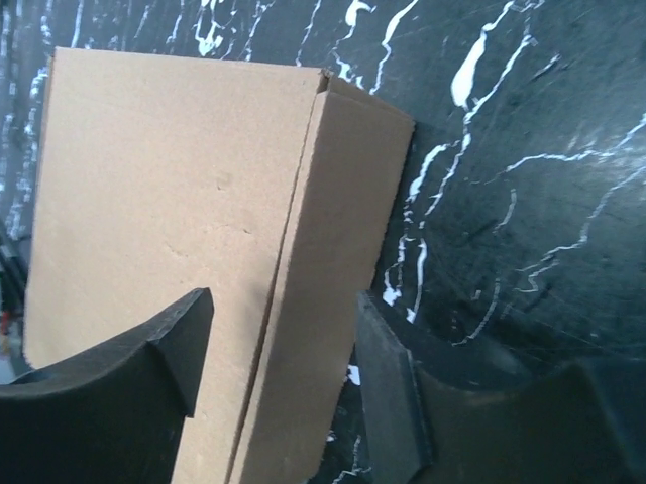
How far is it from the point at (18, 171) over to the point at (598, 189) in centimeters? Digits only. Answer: 62
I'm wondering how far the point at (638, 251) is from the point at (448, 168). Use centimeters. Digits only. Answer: 7
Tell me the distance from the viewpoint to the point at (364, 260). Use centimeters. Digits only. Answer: 19
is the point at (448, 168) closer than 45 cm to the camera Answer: Yes.
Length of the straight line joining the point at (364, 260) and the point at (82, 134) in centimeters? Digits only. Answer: 20
